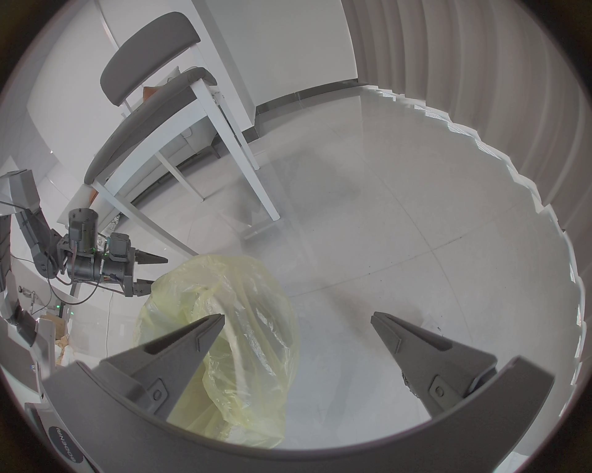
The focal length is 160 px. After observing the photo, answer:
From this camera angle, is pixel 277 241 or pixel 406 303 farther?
pixel 277 241

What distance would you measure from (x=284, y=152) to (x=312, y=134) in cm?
20.7

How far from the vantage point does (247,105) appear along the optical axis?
0.94m

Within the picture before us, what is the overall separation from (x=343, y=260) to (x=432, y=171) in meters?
0.48

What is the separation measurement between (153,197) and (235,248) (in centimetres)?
135.9

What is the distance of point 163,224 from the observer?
0.79 metres

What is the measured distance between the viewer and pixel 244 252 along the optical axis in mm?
496

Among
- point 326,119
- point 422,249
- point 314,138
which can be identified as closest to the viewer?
point 422,249

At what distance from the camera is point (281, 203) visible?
1.831ft

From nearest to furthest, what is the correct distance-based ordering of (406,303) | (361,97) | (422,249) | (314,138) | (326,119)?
1. (406,303)
2. (422,249)
3. (314,138)
4. (326,119)
5. (361,97)

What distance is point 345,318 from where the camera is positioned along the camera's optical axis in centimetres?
31.4

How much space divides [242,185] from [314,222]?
1.397 feet

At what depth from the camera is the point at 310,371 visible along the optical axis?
0.900 ft

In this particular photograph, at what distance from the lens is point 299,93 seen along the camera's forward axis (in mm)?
1289

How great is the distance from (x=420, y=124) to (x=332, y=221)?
2.674 ft

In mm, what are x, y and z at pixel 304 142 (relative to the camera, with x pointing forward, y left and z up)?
(760, -46, 488)

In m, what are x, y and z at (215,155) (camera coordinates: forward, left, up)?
(1.001, 0.573, 0.585)

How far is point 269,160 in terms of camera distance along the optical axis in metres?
0.75

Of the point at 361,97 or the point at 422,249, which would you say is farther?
the point at 361,97

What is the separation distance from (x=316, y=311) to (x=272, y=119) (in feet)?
4.79

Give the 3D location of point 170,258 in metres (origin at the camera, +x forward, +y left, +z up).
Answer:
(0.596, 0.554, -0.099)

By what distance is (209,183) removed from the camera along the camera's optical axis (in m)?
0.84

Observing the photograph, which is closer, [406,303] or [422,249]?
[406,303]
